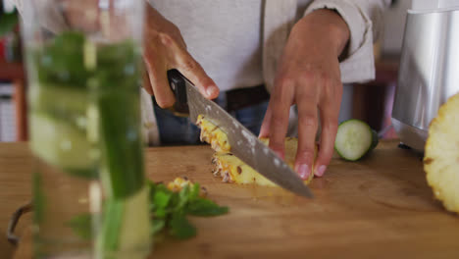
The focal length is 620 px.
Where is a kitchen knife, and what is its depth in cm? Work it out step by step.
Location: (235, 135)
Edge pixels: (168, 77), (311, 197)
Span in the image = sqrt((311 - 168)^2 + (197 - 77)^2) = 187 px
Physical span ≈ 20.7 cm
Distance from the camera = focal length * physical span / span in the image = 620 * 20.7 / 187 = 68.6 cm
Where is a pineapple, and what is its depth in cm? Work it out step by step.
Location: (235, 164)
Edge pixels: (201, 139), (311, 180)
Span in the image = sqrt((311 - 201)^2 + (180 - 139)^2) = 117 px
Physical span ≈ 13.4 cm
Distance from the camera = focal length * physical span / span in the image = 620 * 13.4 / 117 = 71.0 cm
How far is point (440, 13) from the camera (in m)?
0.708
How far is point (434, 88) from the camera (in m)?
0.722
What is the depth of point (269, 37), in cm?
89.7
